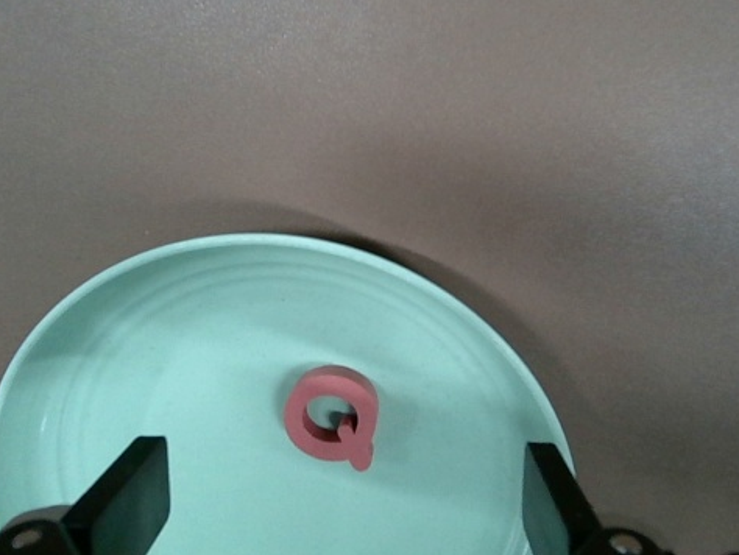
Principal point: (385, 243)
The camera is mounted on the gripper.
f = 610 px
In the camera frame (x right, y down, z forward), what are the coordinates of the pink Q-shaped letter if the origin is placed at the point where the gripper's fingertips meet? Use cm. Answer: -0.1, 0.7, 4.4
